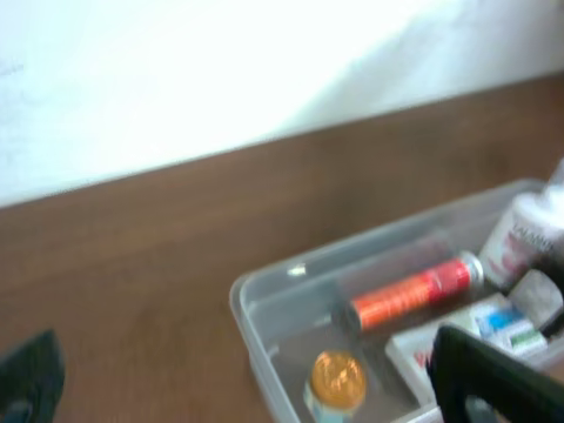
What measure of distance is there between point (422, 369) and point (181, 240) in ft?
0.903

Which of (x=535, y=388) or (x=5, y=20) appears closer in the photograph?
(x=535, y=388)

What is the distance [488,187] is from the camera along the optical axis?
527 mm

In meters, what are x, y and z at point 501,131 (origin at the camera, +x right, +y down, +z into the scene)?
(0.346, -0.128, 0.632)

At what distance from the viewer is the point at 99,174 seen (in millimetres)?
503

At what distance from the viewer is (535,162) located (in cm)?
57.3

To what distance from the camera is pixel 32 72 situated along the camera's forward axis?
0.395m

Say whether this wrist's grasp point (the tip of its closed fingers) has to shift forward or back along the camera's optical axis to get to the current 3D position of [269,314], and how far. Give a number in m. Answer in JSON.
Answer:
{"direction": "forward", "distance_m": 0.225}

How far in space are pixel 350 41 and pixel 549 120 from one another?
36.9cm

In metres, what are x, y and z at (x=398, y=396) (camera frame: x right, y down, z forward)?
(0.096, 0.154, 0.323)

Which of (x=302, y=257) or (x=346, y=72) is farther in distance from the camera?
(x=346, y=72)

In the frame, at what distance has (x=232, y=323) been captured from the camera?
1.188ft

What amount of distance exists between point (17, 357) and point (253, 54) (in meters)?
0.489

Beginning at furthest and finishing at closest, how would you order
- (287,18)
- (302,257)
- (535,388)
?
(287,18)
(302,257)
(535,388)

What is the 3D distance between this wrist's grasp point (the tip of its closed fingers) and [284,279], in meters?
0.205

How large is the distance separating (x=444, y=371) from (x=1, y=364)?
3.74 inches

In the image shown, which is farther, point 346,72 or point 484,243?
point 346,72

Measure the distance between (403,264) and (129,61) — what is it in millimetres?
377

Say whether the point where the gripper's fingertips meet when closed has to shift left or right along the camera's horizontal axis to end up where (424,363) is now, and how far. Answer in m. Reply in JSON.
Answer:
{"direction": "right", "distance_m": 0.122}

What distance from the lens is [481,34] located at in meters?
0.659

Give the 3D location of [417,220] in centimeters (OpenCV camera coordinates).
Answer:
(11.5, 0.8, 33.5)

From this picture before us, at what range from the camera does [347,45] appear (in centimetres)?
55.6

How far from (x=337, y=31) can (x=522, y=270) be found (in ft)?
1.230

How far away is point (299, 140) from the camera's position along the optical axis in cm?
59.5

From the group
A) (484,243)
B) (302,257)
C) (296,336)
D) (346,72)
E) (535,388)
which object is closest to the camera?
(535,388)

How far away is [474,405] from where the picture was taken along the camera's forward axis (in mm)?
84

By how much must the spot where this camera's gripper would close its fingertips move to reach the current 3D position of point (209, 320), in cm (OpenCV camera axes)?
(-6.1, 7.1, 26.9)
